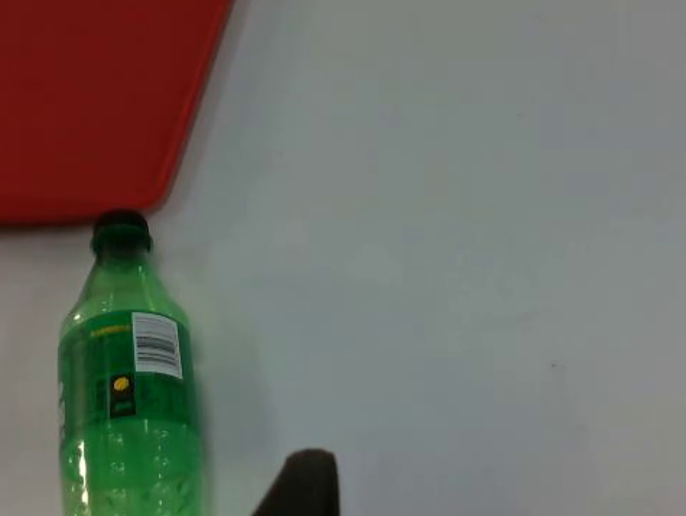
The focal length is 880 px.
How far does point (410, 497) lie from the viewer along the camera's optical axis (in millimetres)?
408

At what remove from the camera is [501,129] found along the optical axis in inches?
22.27

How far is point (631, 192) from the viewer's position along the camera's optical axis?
0.53 metres

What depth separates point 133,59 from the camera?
61.9 cm

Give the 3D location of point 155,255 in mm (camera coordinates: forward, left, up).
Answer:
(510, 107, 2)

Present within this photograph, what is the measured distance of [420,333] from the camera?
1.532 ft

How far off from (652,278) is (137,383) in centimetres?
28.1

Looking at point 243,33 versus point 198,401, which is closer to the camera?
point 198,401

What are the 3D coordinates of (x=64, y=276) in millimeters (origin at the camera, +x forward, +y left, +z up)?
(502, 156, -11)

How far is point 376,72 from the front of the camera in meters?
0.61

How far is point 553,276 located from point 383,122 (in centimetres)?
16.1

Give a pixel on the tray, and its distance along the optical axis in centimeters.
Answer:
(62, 57), 62.3 centimeters

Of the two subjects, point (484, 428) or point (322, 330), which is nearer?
point (484, 428)

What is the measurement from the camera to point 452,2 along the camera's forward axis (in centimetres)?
65.6

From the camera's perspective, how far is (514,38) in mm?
626

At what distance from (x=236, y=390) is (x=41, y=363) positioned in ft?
0.34

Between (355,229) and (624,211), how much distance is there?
0.522 ft

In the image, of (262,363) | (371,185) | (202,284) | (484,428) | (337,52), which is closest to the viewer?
(484,428)
